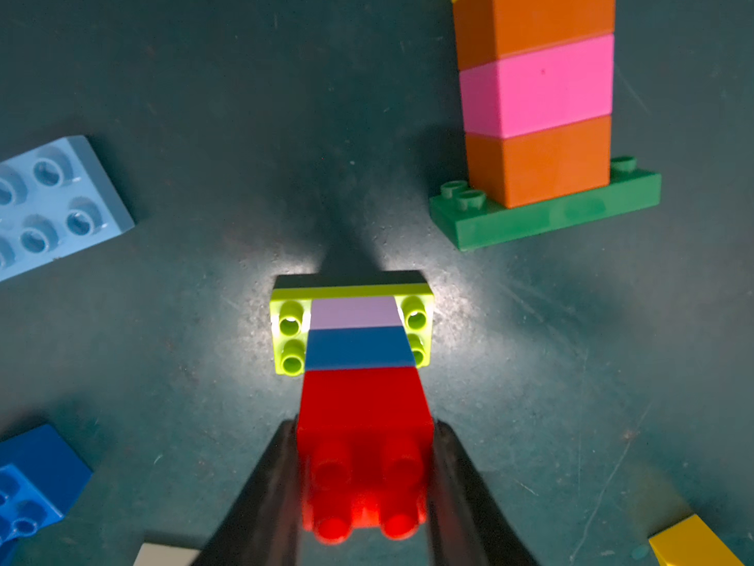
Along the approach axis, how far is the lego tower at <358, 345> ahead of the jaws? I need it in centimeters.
1 cm.
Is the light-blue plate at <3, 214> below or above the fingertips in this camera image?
The light-blue plate at <3, 214> appears above the fingertips in the camera image.
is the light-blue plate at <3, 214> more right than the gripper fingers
no
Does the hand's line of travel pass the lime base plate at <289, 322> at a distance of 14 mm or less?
no
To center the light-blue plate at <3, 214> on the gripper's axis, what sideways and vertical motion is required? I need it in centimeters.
You'd move 10 cm left and 5 cm up.
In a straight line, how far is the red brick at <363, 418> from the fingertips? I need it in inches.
About 1 in from the red brick at <363, 418>.
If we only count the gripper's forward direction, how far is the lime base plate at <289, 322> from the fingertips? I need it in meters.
Still 0.03 m.
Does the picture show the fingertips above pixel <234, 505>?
Yes.
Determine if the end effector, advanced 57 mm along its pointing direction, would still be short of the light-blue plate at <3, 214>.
no
